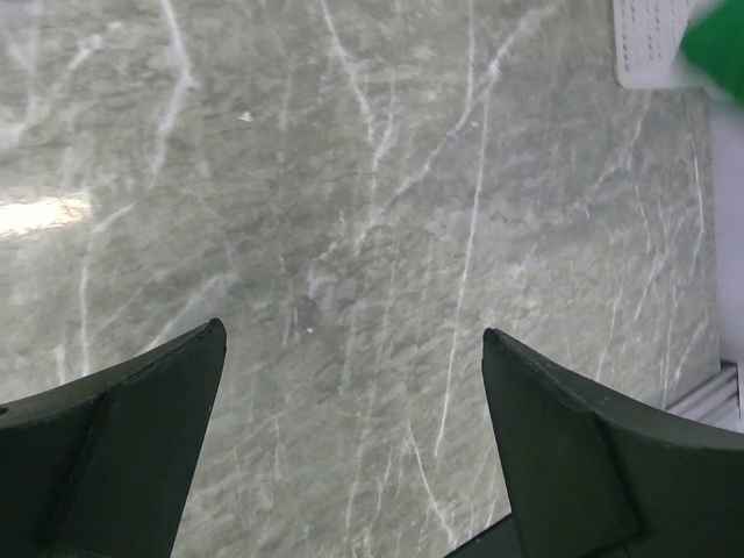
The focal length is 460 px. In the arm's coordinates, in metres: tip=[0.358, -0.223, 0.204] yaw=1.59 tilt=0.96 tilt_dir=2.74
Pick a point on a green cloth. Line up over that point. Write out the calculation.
Green cloth: at (714, 40)
Spot straight below the gripper: (227, 297)
Offset right in the image: about 0.162 m
Offset up in the image: about 0.123 m
Image right, in the arm's axes = (cos(yaw), sin(yaw)) = (cos(1.59), sin(1.59)) = (-0.019, 1.000)
Image up, in the arm's axes = (-sin(yaw), cos(yaw)) = (-1.000, -0.019)
Move = offset right * image right + offset up * image up = 0.162 * (-0.019, 1.000) + 0.123 * (-1.000, -0.019) = (-0.126, 0.160) m
Goal = tip + move = (0.358, -0.223) + (-0.126, 0.160) = (0.232, -0.063) m
Length of the move = sqrt((-0.126)^2 + 0.160^2) = 0.204 m
Lined up already (within 0.02 m)? 0.204 >= 0.02, so no
